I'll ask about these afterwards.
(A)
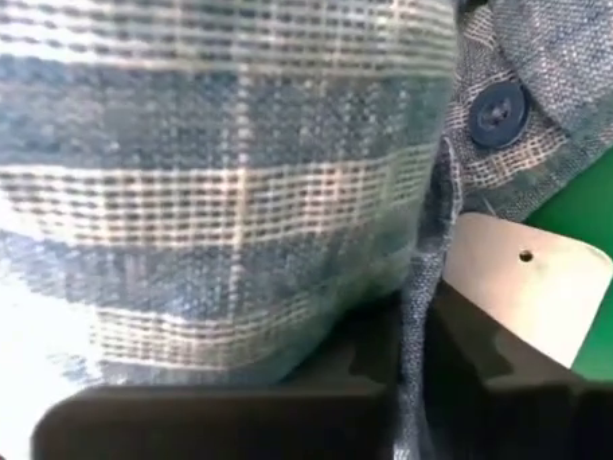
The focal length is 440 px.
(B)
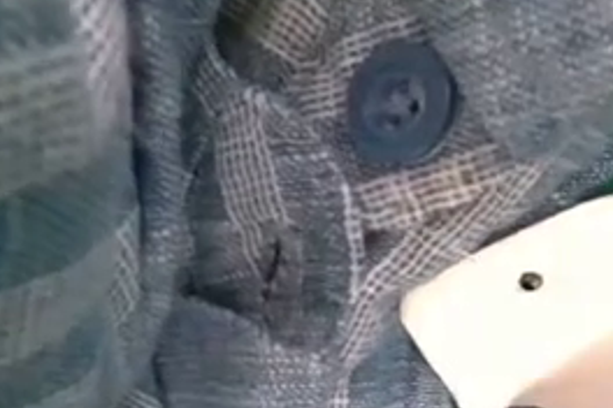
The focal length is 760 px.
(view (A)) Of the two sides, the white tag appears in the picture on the right.
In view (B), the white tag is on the right.
